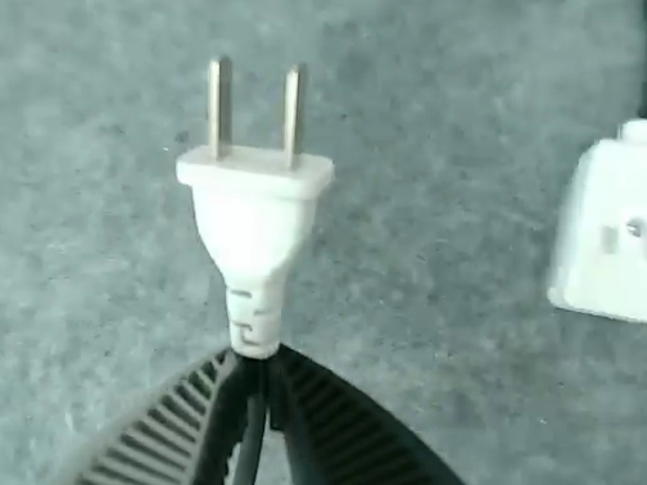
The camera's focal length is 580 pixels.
- lens-to-point (320, 10) distance: 17 cm
- point (121, 436) depth from viewpoint: 9 cm
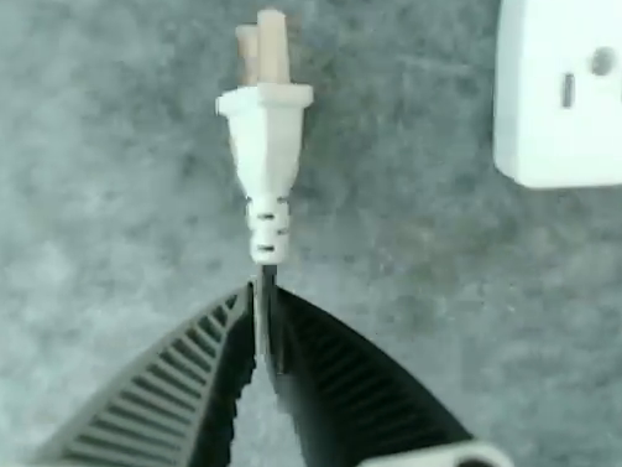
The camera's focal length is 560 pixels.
- lens-to-point (325, 152) distance: 15 cm
- point (114, 231) depth from viewpoint: 16 cm
